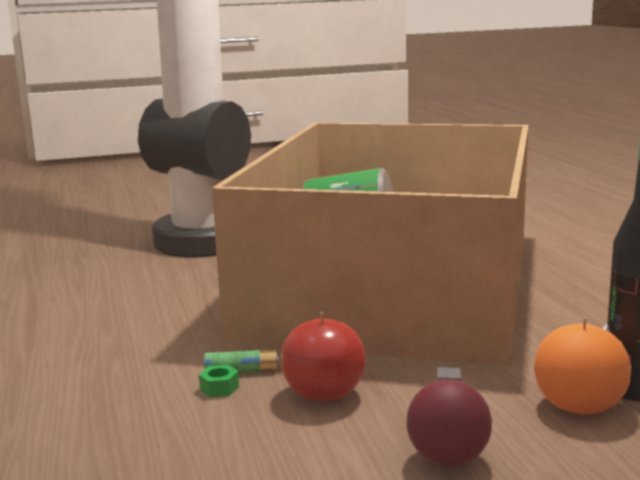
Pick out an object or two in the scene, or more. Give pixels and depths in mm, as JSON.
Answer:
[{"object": "nut", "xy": [219, 381], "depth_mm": 795}, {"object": "battery", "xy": [244, 360], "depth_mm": 836}]

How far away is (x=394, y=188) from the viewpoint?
1.227 meters

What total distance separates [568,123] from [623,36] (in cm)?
295.0

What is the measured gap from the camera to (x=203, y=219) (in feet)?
3.988

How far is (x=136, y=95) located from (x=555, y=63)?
2.200 metres

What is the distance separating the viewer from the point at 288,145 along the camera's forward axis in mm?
1094

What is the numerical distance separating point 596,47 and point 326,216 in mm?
3694

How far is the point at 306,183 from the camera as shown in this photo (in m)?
1.124

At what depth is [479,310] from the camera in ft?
2.734

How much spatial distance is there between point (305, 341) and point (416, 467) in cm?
15.0

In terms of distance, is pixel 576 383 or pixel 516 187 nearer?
pixel 576 383

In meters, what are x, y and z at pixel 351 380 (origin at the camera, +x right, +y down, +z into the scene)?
(0.028, 0.124, 0.760)

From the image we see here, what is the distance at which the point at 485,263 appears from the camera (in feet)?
2.684

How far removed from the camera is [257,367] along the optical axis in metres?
0.837

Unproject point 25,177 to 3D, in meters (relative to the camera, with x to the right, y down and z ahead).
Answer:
(-0.595, -0.126, 1.738)

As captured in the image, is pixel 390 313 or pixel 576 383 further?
pixel 390 313

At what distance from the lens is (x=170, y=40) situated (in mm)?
1150

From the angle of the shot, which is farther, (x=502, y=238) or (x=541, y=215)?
(x=541, y=215)
